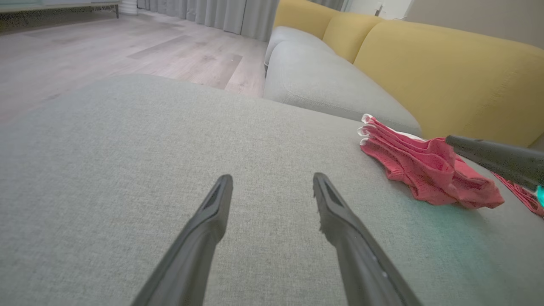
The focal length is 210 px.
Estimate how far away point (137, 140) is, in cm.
24.7
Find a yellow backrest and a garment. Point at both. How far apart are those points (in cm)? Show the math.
Yellow backrest: at (446, 72), depth ≈ 74.6 cm
Garment: at (425, 169), depth ≈ 27.0 cm
Offset across the image ≈ 56.5 cm
Depth offset = 74.6 - 27.0 = 47.6 cm
Straight-line distance = √(offset across the image² + depth offset²) = √(56.5² + 47.6²) = 73.9 cm
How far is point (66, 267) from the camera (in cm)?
14.1
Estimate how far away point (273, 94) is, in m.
0.75
